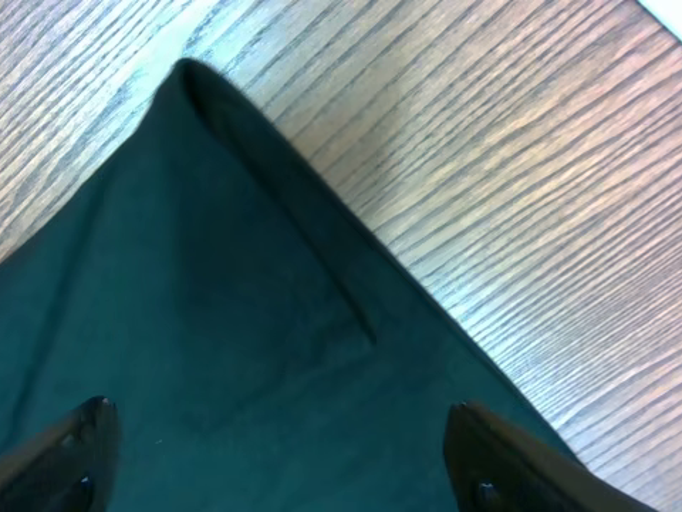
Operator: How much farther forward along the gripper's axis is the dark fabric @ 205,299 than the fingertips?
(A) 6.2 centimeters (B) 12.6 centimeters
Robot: (B)
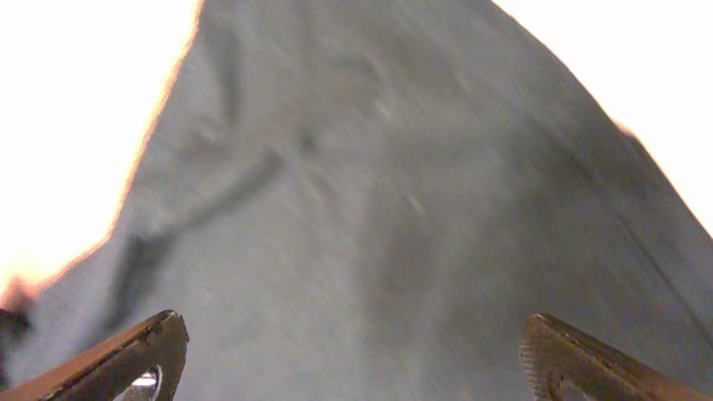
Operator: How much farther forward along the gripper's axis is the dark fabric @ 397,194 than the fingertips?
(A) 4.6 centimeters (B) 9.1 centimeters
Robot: (B)
